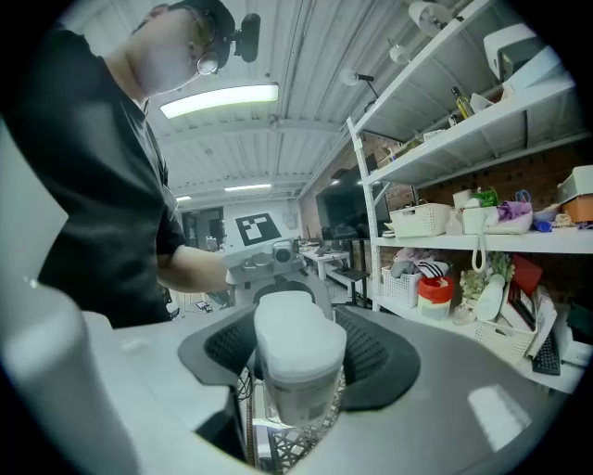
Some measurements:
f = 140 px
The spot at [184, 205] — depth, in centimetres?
Its depth is about 365.6 centimetres.

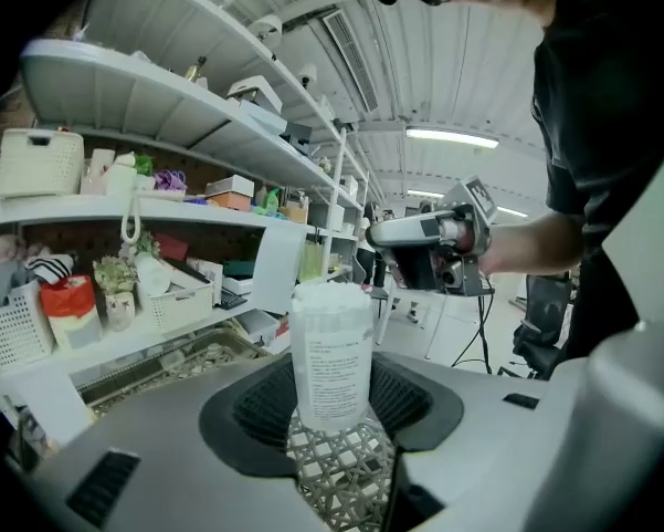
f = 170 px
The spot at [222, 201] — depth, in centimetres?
Its depth is about 68.2 centimetres.

